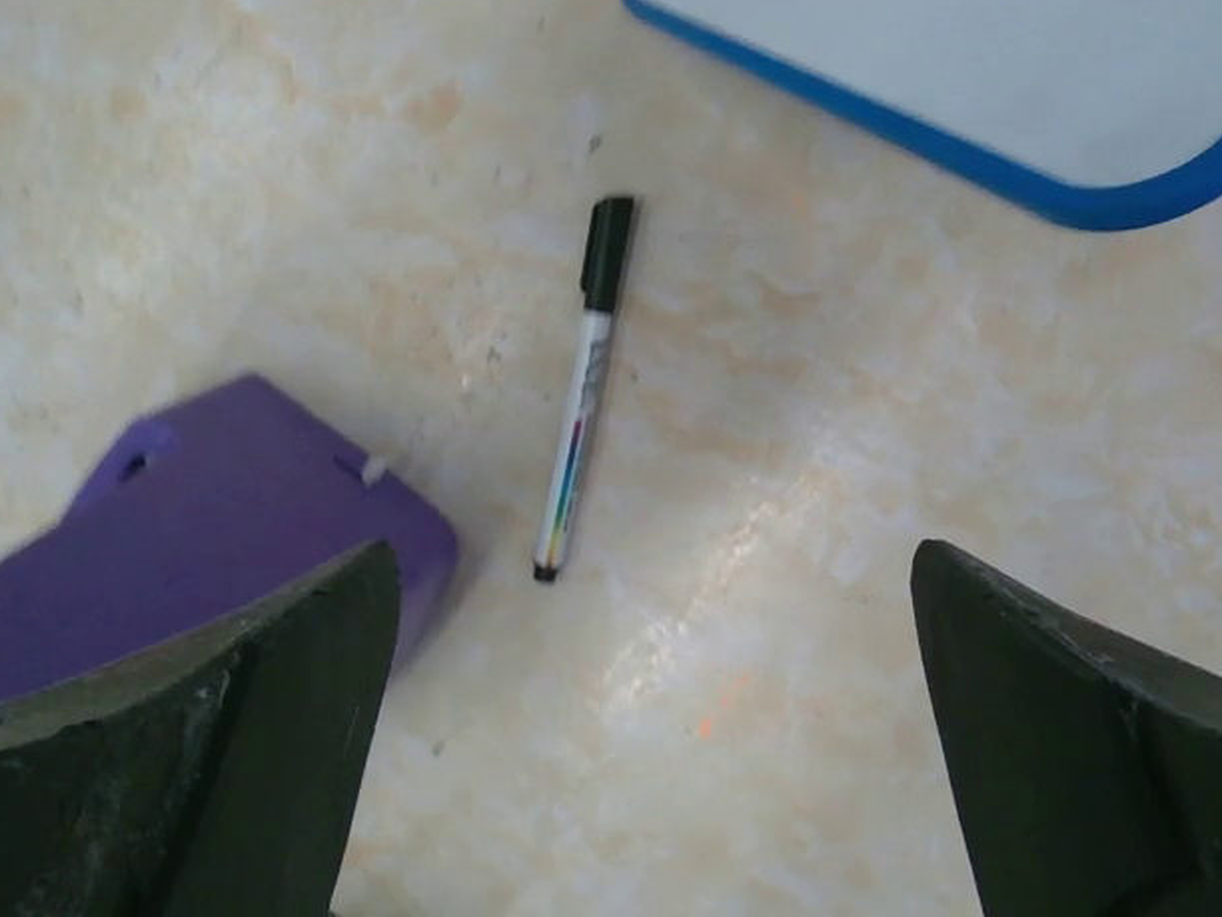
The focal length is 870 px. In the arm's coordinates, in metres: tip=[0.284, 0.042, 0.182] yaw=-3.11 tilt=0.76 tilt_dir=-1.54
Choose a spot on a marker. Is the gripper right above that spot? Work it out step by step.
Marker: pixel (617, 208)
Spot straight below the gripper: (665, 450)
Error right in the picture ≈ -0.017 m
Error up in the picture ≈ 0.085 m
Picture right, in the arm's axes = (cos(yaw), sin(yaw)) = (cos(-3.11), sin(-3.11)) = (-1.000, -0.032)
Picture up, in the arm's axes = (-sin(yaw), cos(yaw)) = (0.032, -1.000)
Move = error right × picture right + error up × picture up = -0.017 × (-1.000, -0.032) + 0.085 × (0.032, -1.000) = (0.020, -0.084) m
New position = tip + move = (0.284, 0.042) + (0.020, -0.084) = (0.304, -0.042) m
Length of the move = √(0.020² + (-0.084)²) = 0.086 m
Lined up (within 0.02 m)? 0.086 ≥ 0.02, so no
